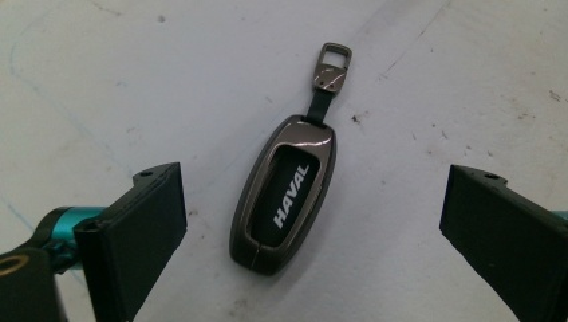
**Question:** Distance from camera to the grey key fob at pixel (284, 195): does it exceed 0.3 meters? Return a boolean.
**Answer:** False

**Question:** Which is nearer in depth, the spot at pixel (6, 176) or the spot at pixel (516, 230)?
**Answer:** spot at pixel (516, 230)

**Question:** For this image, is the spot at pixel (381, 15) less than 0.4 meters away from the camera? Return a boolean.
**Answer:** True

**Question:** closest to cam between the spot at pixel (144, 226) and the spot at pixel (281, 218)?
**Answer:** spot at pixel (144, 226)

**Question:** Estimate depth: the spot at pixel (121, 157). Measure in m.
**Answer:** 0.171

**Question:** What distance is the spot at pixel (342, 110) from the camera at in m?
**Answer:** 0.189

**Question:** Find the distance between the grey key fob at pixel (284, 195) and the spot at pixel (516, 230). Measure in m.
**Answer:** 0.100

